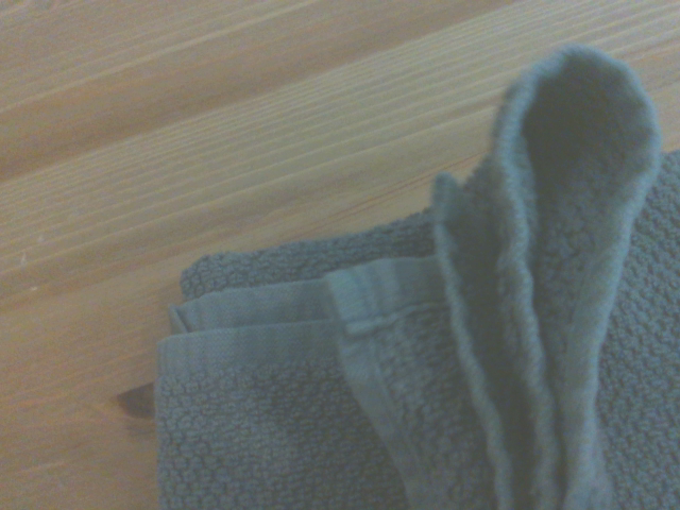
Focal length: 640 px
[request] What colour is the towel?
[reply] Greyish blue-green
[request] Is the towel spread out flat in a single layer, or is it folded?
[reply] The towel is folded, with part of it standing up in a loop.
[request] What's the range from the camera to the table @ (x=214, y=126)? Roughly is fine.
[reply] 274 mm.
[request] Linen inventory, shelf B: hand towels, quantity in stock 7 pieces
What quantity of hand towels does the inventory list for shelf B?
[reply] 7 pieces
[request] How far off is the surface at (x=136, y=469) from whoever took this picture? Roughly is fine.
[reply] 235 mm.
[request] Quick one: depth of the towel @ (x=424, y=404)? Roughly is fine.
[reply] 202 mm.
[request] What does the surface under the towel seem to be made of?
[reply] It seems to be made of light wood with a visible grain.
